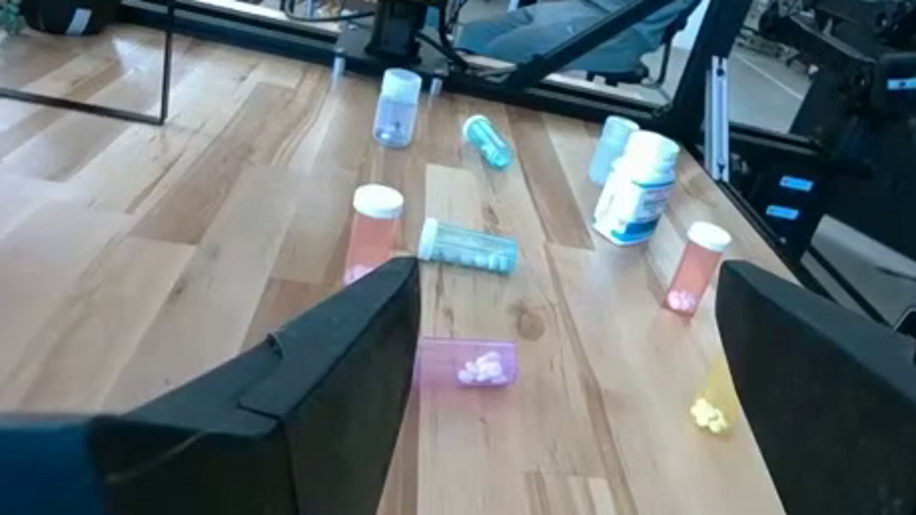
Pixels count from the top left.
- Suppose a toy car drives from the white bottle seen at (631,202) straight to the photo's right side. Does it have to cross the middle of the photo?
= no
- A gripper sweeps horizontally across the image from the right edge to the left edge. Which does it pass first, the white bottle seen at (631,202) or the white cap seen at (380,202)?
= the white bottle
